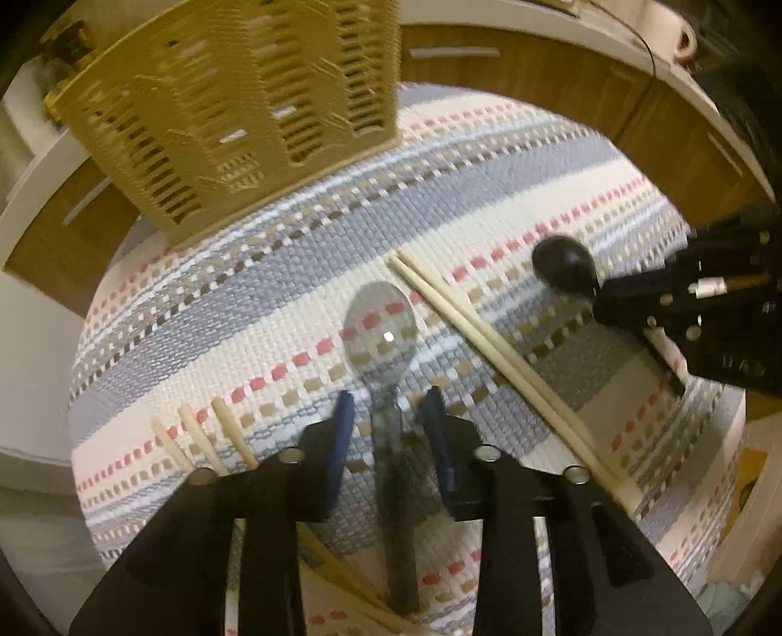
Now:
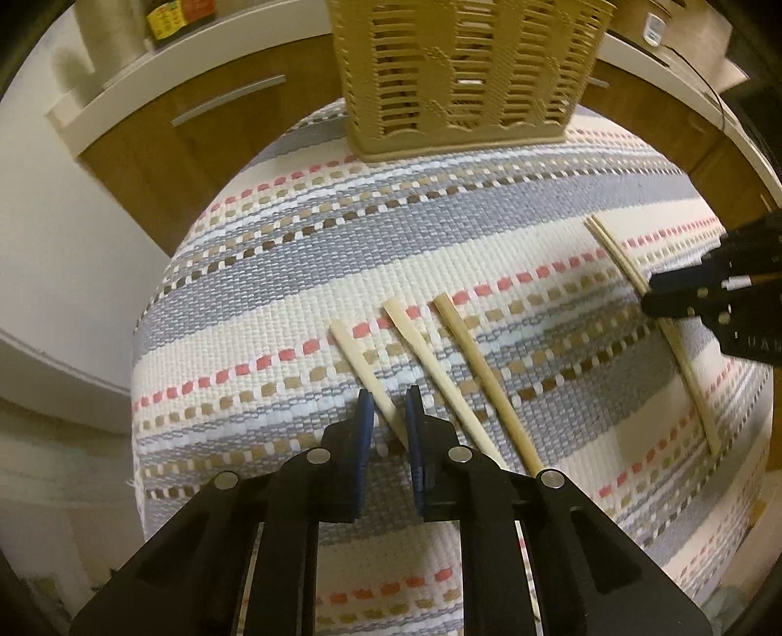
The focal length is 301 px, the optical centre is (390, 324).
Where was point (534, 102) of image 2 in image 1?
[324, 120]
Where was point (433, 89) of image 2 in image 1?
[192, 168]
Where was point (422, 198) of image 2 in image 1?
[212, 286]
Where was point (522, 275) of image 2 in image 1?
[298, 357]
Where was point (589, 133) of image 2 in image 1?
[443, 120]
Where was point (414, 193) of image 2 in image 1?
[207, 281]
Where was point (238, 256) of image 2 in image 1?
[103, 368]
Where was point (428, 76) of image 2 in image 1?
[180, 158]
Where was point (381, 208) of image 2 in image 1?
[181, 306]
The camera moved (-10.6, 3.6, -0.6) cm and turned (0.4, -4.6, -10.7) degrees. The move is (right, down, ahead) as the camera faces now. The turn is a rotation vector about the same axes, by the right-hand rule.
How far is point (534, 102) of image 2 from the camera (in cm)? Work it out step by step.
Same point in image 1: (324, 120)
Lens distortion: too large to triangulate
Depth by eye ≈ 15.1 cm
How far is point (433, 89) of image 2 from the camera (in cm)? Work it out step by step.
Same point in image 1: (192, 168)
Lens distortion: too large to triangulate
Depth by eye ≈ 13.7 cm
